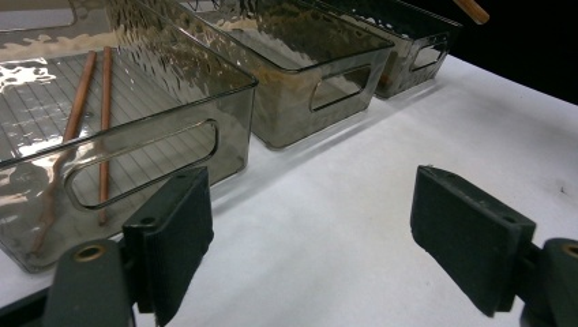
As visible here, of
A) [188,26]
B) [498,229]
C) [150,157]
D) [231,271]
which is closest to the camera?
[498,229]

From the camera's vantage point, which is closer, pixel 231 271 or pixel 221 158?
pixel 231 271

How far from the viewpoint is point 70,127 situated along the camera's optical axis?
0.764 feet

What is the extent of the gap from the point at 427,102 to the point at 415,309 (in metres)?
0.29

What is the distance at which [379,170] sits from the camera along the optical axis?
0.878ft

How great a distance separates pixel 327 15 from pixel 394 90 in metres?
0.12

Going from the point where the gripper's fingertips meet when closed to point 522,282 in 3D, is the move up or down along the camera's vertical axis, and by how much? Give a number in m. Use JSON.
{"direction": "down", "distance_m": 0.019}

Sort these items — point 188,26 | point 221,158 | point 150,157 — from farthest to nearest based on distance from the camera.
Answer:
1. point 188,26
2. point 150,157
3. point 221,158

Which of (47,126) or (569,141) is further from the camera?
(569,141)

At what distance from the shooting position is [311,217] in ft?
0.71

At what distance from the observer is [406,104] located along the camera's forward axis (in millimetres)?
372

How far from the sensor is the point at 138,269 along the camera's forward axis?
0.06 m

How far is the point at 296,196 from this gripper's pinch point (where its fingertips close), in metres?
0.12

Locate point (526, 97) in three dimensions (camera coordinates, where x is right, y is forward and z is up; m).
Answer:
(0.367, 0.452, 0.103)

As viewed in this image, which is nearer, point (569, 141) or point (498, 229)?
point (498, 229)

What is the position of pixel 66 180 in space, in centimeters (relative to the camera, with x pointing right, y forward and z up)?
(-10.3, 13.5, -0.8)

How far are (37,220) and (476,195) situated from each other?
178 mm

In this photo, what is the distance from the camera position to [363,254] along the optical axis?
199 mm

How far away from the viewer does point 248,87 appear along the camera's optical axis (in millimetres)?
186

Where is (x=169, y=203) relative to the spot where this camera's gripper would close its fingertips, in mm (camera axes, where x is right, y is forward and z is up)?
(-39, -41, -2)

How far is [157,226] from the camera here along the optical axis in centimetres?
6.3

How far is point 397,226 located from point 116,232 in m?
0.19

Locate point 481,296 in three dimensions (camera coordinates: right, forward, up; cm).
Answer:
(4.8, 7.3, -3.3)

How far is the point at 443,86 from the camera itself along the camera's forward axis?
1.422 feet

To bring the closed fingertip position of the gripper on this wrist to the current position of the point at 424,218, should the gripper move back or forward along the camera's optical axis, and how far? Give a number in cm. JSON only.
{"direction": "back", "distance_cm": 2.1}

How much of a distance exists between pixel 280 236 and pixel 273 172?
0.200ft

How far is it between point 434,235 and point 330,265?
0.363ft
